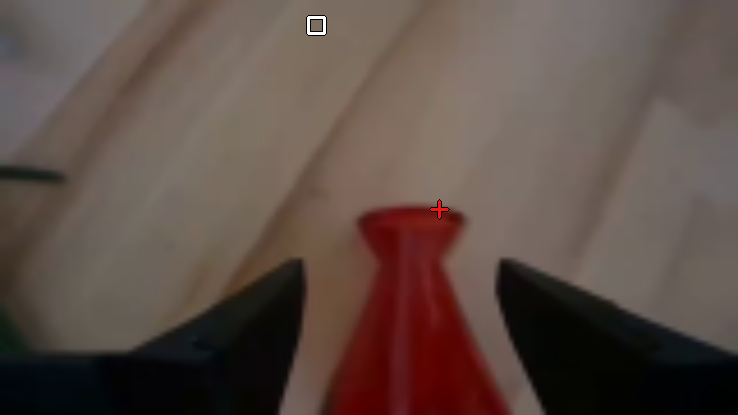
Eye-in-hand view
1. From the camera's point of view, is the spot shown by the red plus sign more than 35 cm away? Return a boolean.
false
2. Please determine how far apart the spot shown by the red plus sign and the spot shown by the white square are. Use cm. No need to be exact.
10 cm
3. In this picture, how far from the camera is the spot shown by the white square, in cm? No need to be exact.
17 cm
